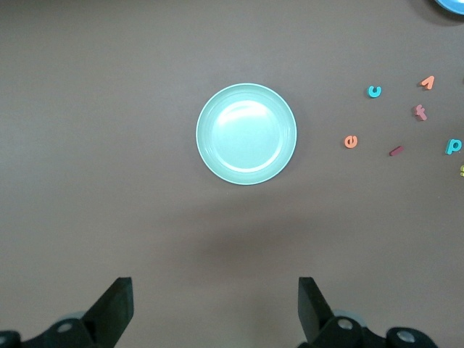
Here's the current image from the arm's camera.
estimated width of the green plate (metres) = 0.195
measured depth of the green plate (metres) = 0.566
